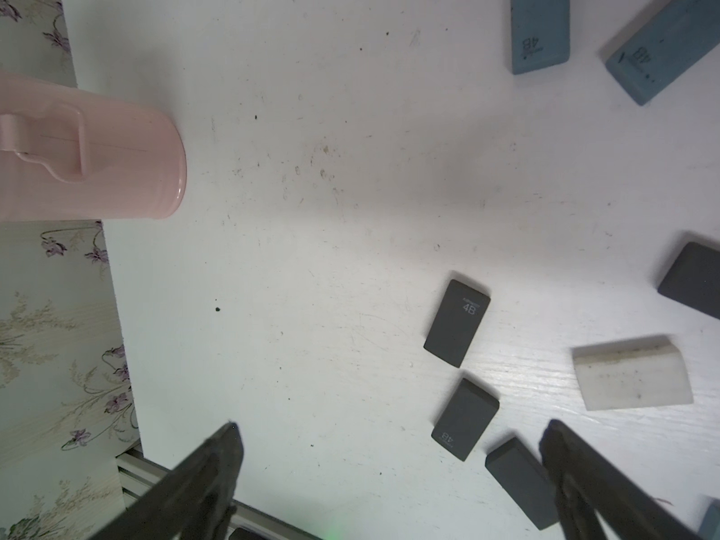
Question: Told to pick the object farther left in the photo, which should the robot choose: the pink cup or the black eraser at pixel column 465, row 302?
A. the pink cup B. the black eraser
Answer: A

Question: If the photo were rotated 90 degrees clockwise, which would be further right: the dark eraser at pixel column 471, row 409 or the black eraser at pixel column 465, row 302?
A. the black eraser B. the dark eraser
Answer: A

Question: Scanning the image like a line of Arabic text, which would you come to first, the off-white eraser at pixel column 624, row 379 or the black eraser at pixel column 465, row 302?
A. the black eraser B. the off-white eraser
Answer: B

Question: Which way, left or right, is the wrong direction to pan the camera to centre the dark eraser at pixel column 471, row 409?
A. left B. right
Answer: A

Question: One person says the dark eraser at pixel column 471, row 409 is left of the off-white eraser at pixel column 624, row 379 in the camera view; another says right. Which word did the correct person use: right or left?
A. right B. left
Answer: B

